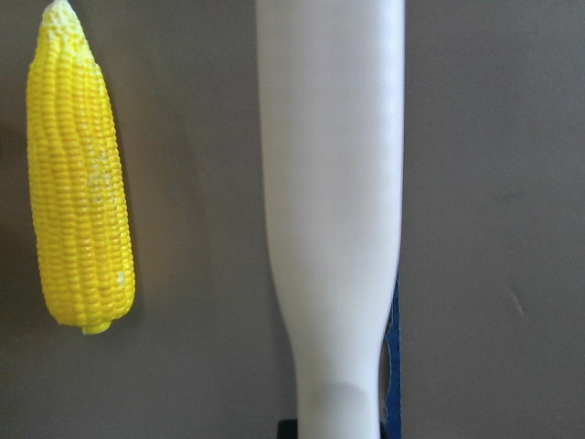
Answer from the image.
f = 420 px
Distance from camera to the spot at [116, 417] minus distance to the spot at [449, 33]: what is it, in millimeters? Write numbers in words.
Seventy-two millimetres.
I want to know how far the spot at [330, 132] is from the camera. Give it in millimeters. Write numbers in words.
One hundred five millimetres.
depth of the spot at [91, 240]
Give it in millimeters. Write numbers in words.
Two hundred thirty-eight millimetres.
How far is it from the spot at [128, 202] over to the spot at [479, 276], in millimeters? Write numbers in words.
Two hundred twenty-eight millimetres.
